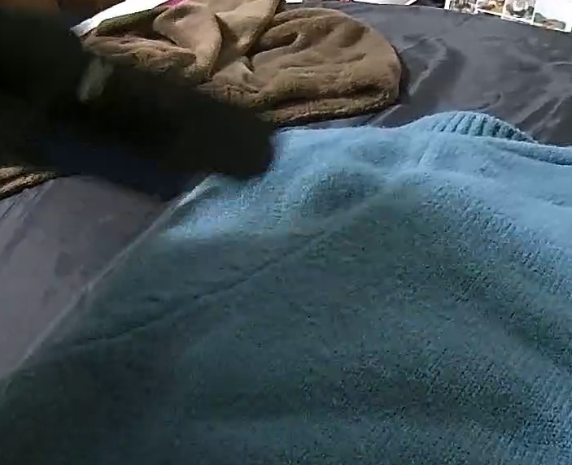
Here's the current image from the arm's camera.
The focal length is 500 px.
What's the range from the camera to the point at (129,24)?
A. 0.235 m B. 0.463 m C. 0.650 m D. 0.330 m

B. 0.463 m

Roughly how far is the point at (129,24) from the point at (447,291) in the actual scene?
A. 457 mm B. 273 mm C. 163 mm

A. 457 mm

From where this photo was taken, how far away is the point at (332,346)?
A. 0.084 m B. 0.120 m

B. 0.120 m

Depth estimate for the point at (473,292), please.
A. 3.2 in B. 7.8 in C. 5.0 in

C. 5.0 in

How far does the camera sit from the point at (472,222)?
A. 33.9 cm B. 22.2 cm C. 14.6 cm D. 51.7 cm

C. 14.6 cm

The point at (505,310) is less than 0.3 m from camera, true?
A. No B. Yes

B. Yes

